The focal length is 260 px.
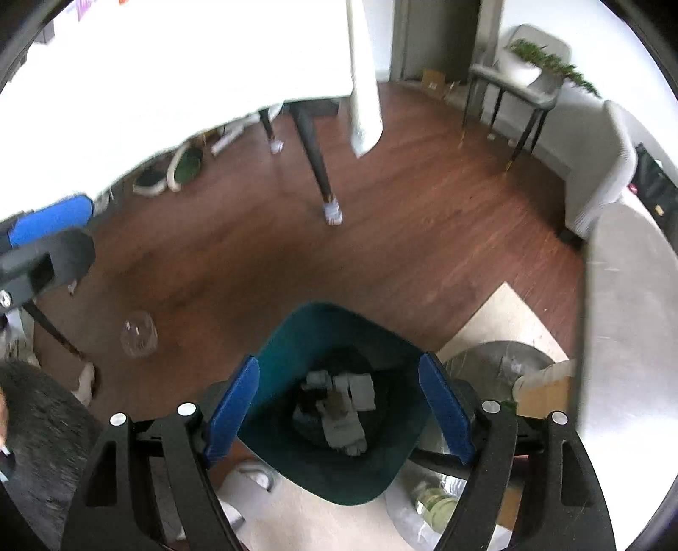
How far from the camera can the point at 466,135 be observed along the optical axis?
1.138m

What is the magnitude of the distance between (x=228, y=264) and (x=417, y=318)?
55.6cm

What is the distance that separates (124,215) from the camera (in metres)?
0.896

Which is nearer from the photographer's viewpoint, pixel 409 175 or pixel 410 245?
pixel 410 245

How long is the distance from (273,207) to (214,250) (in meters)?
0.247

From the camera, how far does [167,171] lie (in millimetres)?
962

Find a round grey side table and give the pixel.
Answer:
(627, 318)

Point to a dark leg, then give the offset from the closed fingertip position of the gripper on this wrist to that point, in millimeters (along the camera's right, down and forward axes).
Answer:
[318,169], offset (-53, -338, 501)

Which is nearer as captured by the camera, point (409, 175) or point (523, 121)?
point (409, 175)

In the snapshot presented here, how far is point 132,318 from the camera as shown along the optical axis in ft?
1.961

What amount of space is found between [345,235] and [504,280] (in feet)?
1.680

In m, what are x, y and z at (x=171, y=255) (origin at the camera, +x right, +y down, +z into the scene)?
(-0.572, -0.103, 0.756)

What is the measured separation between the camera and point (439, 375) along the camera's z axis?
0.292 feet

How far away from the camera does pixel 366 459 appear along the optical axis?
398 mm

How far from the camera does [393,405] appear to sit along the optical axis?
46.7 cm

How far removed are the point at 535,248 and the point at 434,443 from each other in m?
0.781

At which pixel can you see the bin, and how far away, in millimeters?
(305, 339), 413 millimeters

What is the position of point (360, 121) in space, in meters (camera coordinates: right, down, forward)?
(0.045, -0.327, 0.444)

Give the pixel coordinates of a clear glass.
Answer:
(139,335)

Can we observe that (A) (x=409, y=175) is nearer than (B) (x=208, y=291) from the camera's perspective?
No

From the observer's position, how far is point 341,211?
82.3 centimetres
